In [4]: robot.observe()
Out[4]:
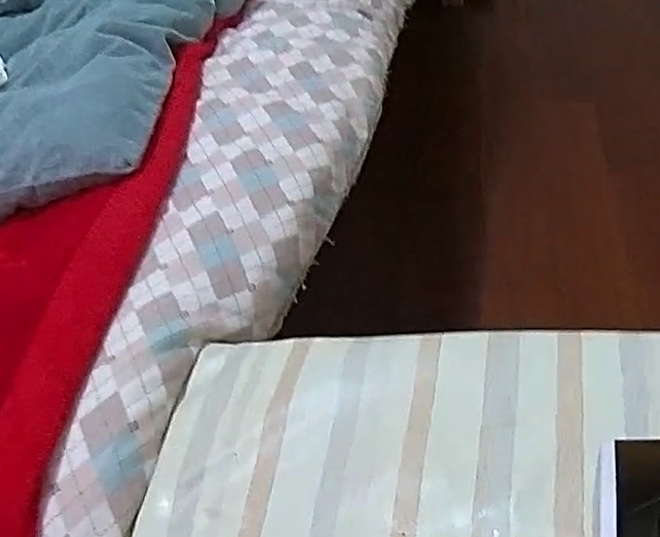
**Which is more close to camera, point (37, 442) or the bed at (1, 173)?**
Point (37, 442).

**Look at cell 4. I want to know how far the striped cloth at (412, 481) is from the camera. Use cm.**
Approx. 30.1 centimeters.

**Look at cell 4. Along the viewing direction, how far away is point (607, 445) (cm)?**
Approx. 21.0 centimeters.

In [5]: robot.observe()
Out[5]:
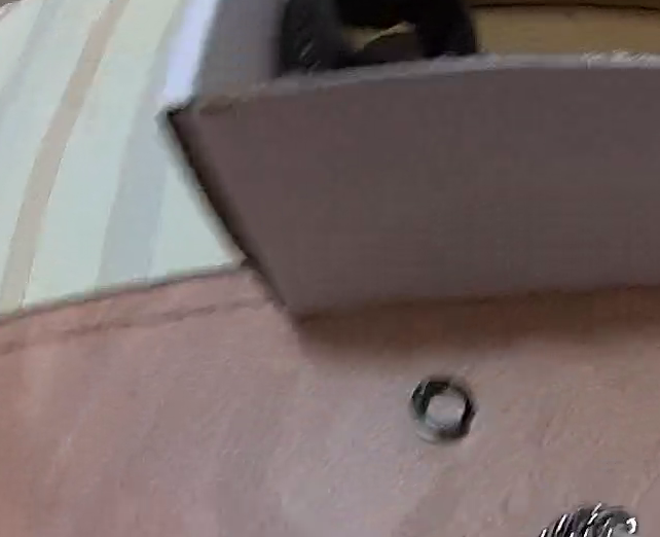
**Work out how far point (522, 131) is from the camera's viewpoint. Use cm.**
Approx. 9.6 centimeters.

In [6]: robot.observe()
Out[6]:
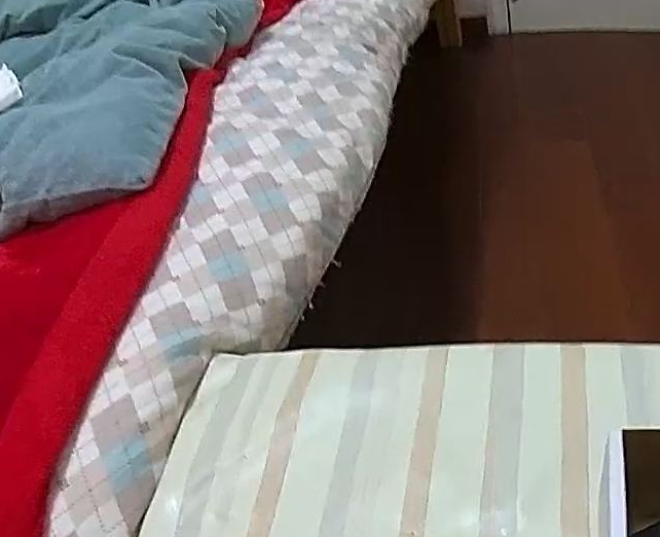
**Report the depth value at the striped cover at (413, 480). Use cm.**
Approx. 30.8 centimeters.

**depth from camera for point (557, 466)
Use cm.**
Approx. 29.1 centimeters.

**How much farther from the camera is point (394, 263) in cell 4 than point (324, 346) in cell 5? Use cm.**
95.2 centimeters.

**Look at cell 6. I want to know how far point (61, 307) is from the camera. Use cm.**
Approx. 42.7 centimeters.

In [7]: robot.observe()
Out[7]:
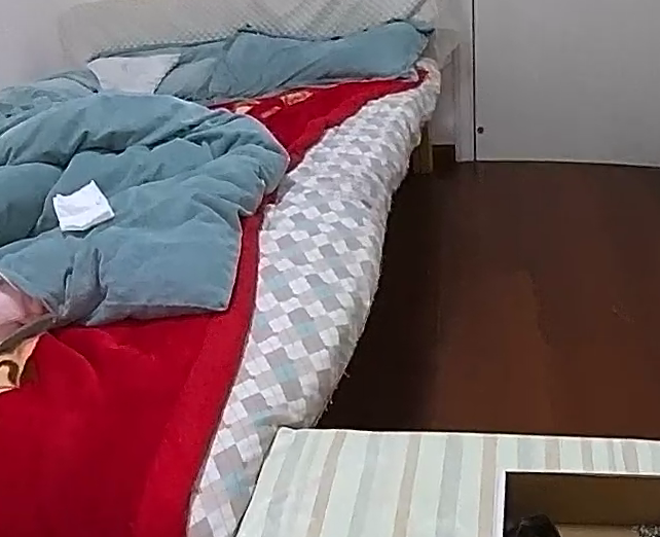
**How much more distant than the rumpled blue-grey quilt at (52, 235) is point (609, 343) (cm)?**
Approx. 48.0 centimeters.

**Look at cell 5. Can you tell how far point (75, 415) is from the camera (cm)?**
Approx. 15.2 centimeters.

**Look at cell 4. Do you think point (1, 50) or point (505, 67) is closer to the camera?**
Point (1, 50).

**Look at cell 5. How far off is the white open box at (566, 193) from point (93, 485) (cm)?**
Approx. 12.4 centimeters.

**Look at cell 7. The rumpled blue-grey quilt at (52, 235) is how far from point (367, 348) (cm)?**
Approx. 83.7 centimeters.

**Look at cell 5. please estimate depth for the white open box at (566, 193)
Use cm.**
Approx. 10.9 centimeters.

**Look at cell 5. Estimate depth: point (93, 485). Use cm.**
Approx. 14.1 centimeters.

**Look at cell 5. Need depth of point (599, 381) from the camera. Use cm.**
Approx. 12.7 centimeters.

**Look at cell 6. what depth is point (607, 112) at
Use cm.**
Approx. 151.1 centimeters.

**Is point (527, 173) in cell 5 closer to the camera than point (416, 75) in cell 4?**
Yes.

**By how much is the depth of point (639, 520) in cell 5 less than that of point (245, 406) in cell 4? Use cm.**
26.0 centimeters.

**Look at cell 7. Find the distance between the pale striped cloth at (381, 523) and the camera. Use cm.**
Approx. 55.4 centimeters.

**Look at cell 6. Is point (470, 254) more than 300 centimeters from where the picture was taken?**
No.

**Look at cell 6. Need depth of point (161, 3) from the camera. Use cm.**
Approx. 84.6 centimeters.

